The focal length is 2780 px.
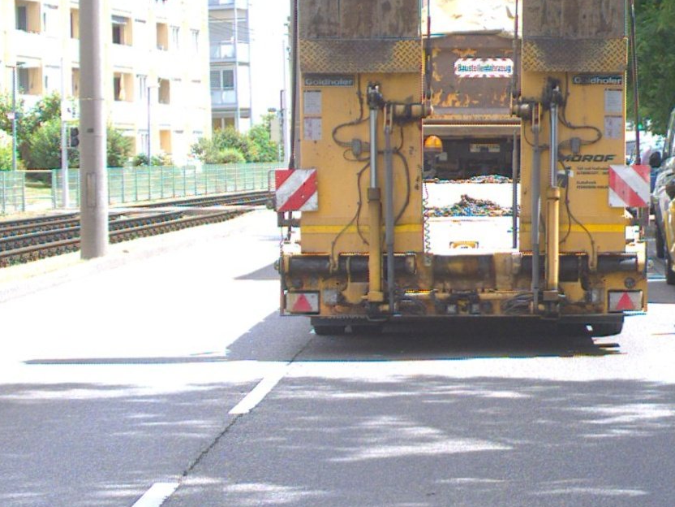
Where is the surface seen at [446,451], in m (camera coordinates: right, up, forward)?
(0.53, -0.95, 13.45)

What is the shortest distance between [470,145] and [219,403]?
47.7 ft

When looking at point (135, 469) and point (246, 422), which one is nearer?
point (135, 469)

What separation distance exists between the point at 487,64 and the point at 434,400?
13957 millimetres

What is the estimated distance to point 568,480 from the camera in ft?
39.9

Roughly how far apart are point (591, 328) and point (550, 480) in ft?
26.1

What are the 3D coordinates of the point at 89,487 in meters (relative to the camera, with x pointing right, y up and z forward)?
(-1.08, -1.01, 12.26)

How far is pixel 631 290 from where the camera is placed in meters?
18.7

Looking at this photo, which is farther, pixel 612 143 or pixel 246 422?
pixel 612 143

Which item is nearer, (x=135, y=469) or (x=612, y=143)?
(x=135, y=469)

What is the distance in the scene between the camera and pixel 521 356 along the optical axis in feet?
62.4

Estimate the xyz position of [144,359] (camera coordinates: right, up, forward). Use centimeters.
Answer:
(-132, -72, 1916)

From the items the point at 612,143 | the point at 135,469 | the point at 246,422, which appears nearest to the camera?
the point at 135,469

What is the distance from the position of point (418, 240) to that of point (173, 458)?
5.71 meters

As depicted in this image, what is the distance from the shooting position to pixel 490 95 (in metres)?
29.6

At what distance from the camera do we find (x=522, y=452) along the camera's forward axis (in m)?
13.4

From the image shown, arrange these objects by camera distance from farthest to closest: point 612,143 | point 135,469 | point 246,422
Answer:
point 612,143 > point 246,422 > point 135,469

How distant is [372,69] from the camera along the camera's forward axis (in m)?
18.5

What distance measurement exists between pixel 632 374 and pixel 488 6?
498 inches

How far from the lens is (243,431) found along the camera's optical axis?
14.5m

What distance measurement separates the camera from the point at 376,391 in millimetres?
16560

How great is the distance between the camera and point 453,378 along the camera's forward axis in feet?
57.5

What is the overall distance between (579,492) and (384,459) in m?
1.60
